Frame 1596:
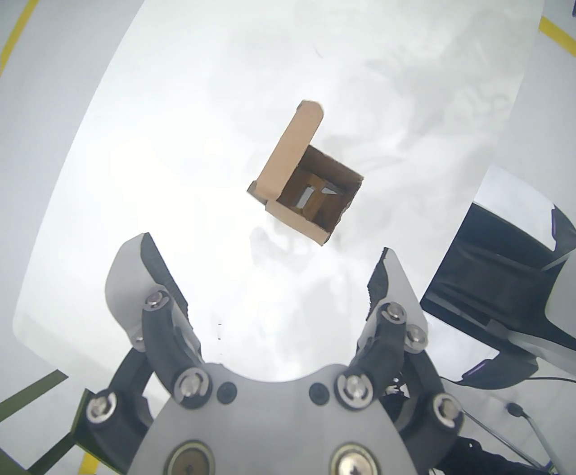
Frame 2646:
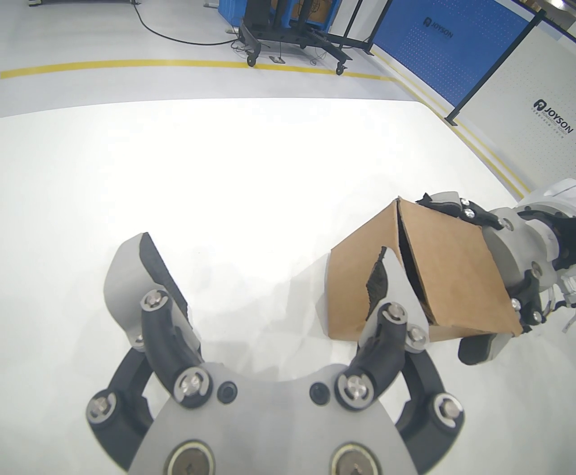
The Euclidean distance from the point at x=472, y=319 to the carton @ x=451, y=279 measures 24 millimetres.
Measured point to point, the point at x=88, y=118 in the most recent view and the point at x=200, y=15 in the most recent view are 2815 millimetres apart.
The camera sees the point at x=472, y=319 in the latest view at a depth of 111 millimetres.
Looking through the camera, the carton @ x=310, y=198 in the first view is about 305 millimetres away.
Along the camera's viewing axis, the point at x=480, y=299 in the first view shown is 561 millimetres out.
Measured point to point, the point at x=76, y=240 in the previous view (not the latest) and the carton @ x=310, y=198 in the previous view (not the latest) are 374 millimetres apart.
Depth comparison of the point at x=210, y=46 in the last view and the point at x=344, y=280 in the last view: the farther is the point at x=210, y=46 in the last view.
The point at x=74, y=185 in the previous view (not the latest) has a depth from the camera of 324 millimetres.
